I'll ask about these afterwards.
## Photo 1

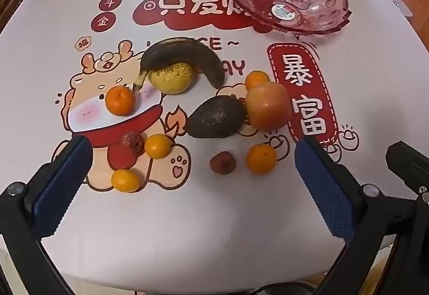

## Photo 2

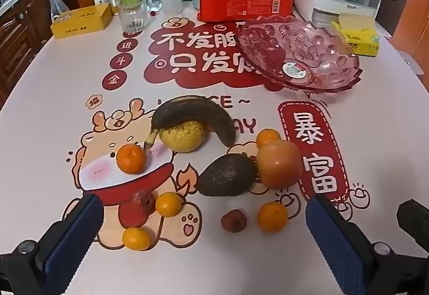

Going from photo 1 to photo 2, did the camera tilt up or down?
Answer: up
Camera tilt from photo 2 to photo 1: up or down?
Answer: down
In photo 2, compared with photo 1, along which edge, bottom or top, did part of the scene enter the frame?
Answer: top
